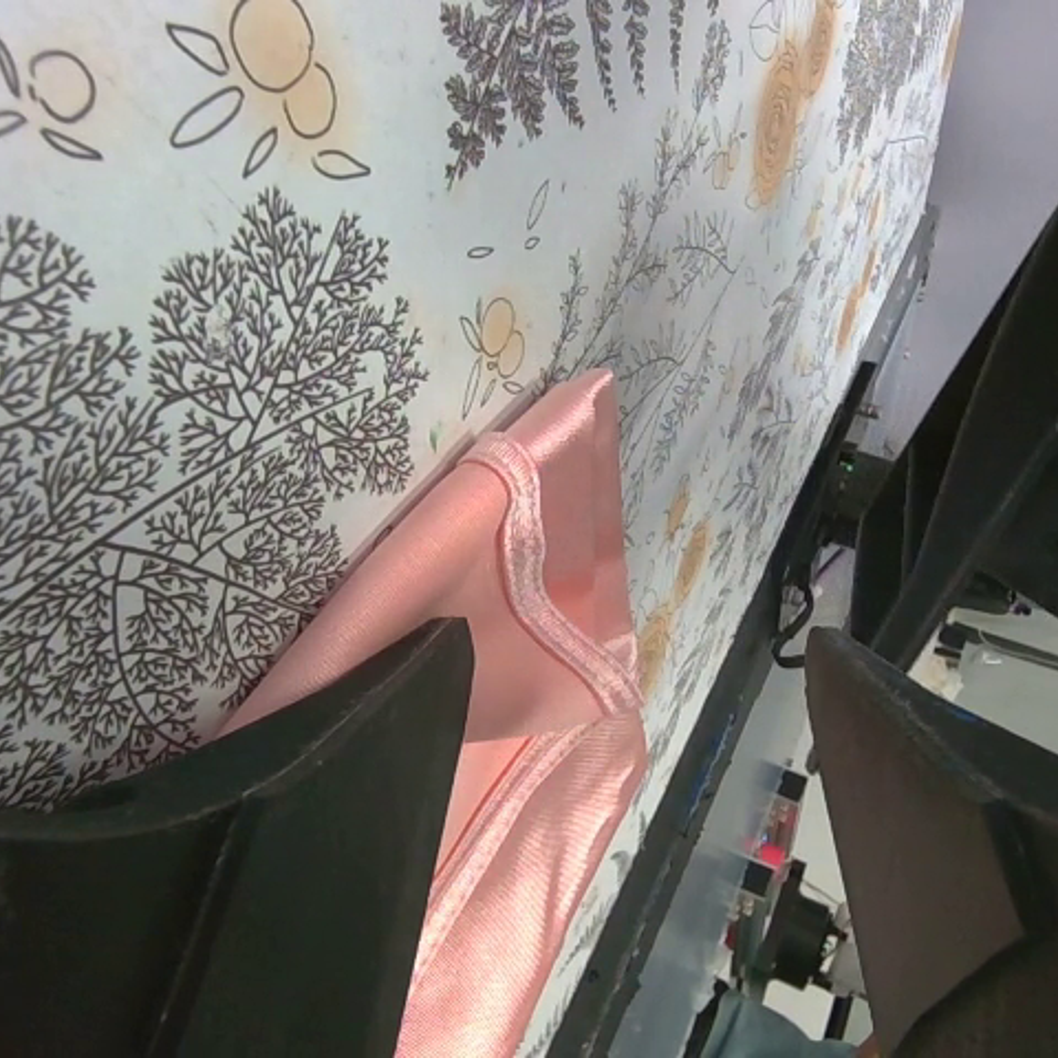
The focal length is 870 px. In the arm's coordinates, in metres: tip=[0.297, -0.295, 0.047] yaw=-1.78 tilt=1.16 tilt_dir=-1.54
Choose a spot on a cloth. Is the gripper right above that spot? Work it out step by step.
Cloth: pixel (512, 549)
Spot straight below the gripper: (511, 602)
Error right in the image ≈ 0.002 m
Error up in the image ≈ 0.012 m
Image right, in the arm's axes = (cos(yaw), sin(yaw)) = (cos(-1.78), sin(-1.78)) = (-0.208, -0.978)
Image up, in the arm's axes = (-sin(yaw), cos(yaw)) = (0.978, -0.208)
Move = error right × image right + error up × image up = 0.002 × (-0.208, -0.978) + 0.012 × (0.978, -0.208) = (0.011, -0.004) m
Goal = tip + move = (0.297, -0.295) + (0.011, -0.004) = (0.308, -0.299) m
Length of the move = √(0.011² + (-0.004)²) = 0.012 m
Lined up (within 0.02 m)? 0.012 < 0.02, so yes
